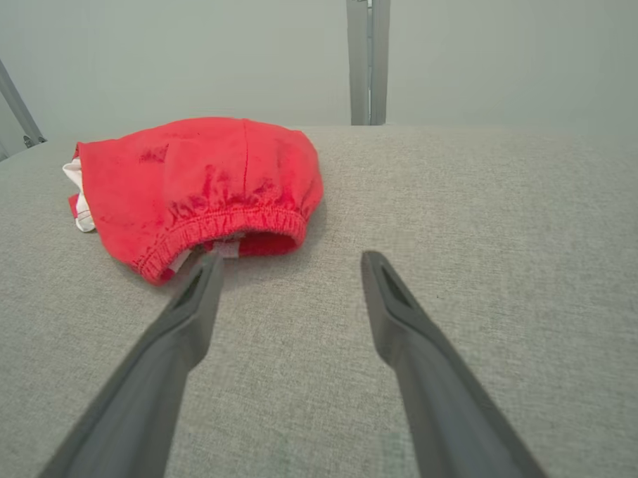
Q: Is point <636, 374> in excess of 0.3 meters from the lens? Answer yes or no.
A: no
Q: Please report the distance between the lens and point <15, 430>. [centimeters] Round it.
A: 17 centimeters
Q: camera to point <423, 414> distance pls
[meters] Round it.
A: 0.07 meters
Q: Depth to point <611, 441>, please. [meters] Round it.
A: 0.15 meters
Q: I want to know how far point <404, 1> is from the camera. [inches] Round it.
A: 23 inches
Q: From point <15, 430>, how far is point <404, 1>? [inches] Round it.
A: 29 inches
